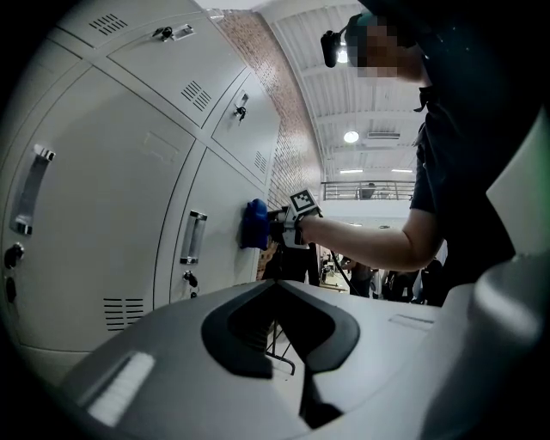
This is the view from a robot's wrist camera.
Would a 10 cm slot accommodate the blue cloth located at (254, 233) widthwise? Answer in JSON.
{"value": true}
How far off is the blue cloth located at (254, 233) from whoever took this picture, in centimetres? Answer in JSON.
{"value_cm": 37.5}
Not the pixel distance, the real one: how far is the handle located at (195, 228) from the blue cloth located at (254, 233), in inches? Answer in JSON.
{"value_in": 6.7}
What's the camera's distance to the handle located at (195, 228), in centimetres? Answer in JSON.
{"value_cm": 24.0}
